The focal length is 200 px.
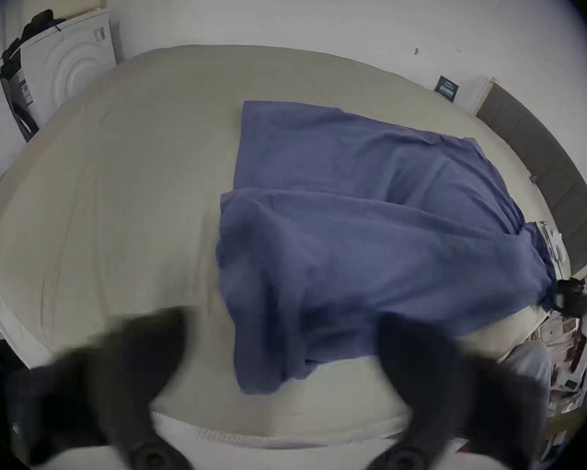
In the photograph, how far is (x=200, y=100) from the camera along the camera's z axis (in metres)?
0.272

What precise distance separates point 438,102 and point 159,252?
1.071 metres

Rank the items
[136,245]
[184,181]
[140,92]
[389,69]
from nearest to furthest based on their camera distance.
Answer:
1. [136,245]
2. [184,181]
3. [140,92]
4. [389,69]

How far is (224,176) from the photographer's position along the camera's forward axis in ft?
0.650

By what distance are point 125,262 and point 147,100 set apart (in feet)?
1.116

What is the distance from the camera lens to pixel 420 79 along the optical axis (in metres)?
0.781

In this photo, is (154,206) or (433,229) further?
(433,229)

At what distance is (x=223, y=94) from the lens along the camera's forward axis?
29.0cm

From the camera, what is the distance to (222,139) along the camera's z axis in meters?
0.225

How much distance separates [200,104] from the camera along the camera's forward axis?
26.4 cm

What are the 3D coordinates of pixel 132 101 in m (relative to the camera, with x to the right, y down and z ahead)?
(-0.324, -0.267, 0.261)

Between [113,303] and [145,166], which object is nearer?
[113,303]

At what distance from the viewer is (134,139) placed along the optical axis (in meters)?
0.209

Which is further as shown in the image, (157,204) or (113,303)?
(157,204)

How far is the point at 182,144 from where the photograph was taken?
0.699 feet

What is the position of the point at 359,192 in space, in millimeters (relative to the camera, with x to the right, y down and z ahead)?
(74, -46, 215)

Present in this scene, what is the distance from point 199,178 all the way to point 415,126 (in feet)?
1.418

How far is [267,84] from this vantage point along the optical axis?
33.1cm

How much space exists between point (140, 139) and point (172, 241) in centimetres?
18.4

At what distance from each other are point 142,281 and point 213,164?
0.141m

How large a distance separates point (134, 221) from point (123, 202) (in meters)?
0.035

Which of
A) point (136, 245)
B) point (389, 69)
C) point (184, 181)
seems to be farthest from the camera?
point (389, 69)

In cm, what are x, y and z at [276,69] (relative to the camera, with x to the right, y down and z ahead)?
(-3.7, -41.7, 39.9)
